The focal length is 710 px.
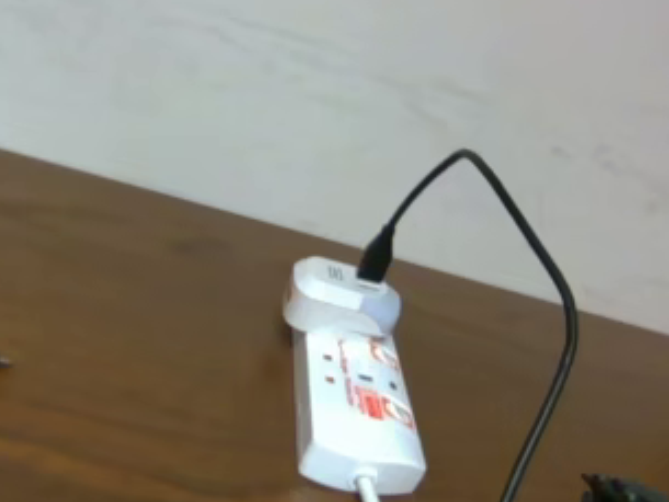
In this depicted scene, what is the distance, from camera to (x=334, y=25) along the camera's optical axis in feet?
1.854

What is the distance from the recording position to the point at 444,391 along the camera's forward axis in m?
0.479

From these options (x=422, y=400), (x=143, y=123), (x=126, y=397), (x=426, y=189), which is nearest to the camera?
(x=126, y=397)

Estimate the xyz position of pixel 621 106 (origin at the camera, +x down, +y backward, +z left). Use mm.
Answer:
(-114, -623, -225)

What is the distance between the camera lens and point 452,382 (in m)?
0.493

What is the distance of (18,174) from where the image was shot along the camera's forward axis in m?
0.536

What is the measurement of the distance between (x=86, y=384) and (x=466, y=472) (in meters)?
0.216

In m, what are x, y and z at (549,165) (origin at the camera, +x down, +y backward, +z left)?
(-0.070, -0.638, -0.175)

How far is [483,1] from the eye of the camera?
57.4 cm

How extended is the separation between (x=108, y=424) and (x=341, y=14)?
0.367 metres

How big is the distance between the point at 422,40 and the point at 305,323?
26.4cm

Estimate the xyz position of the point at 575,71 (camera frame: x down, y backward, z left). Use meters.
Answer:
(-0.139, -0.607, -0.184)

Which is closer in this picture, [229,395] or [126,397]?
[126,397]

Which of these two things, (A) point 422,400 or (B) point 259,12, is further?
(B) point 259,12

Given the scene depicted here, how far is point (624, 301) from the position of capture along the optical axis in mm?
706

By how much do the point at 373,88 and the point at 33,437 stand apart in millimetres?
392

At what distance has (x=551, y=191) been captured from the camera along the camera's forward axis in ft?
2.126

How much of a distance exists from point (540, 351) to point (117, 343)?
13.48 inches

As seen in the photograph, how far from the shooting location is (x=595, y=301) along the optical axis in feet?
2.306

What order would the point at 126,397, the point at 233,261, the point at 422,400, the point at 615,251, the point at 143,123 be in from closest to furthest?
the point at 126,397, the point at 422,400, the point at 233,261, the point at 143,123, the point at 615,251

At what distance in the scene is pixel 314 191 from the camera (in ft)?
2.039

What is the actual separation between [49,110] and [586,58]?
427 millimetres
